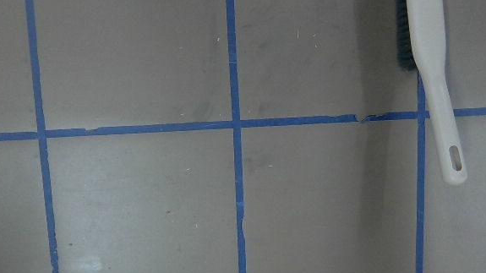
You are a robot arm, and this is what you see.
What's the distance from my viewpoint to the handle? Answer: 0.430 m
the handle how wide Answer: 0.023 m
Measure the handle for me, longest side. Answer: 0.125 m
